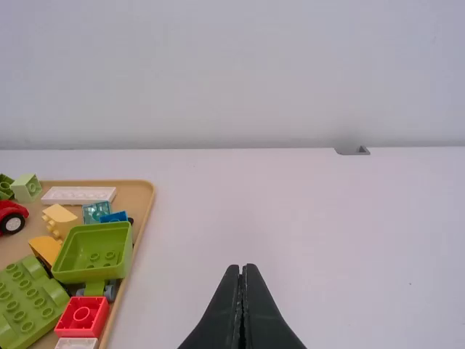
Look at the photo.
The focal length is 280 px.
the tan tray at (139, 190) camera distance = 440 mm
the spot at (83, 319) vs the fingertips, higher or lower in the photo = Lower
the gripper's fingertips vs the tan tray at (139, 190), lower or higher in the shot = Lower
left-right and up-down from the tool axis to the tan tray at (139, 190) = Left 155 mm, then down 140 mm
